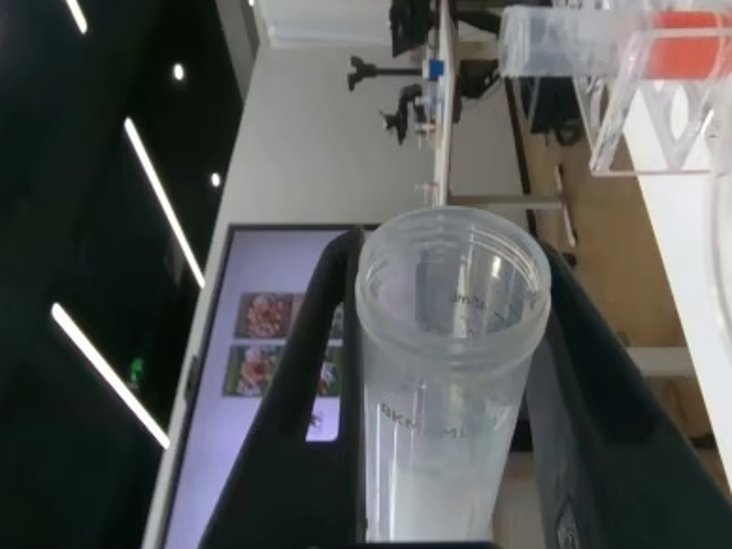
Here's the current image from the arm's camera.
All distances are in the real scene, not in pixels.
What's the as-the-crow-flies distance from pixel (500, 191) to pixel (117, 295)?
approximately 10.3 feet
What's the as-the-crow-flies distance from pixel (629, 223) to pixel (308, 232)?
approximately 6.1 feet
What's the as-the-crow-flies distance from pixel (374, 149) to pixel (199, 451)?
approximately 7.3 feet
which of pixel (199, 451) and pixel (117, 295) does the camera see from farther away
pixel (117, 295)
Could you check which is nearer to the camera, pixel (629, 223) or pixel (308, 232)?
pixel (629, 223)
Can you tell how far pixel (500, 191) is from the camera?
approximately 14.1 feet
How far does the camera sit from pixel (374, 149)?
approximately 13.4 feet
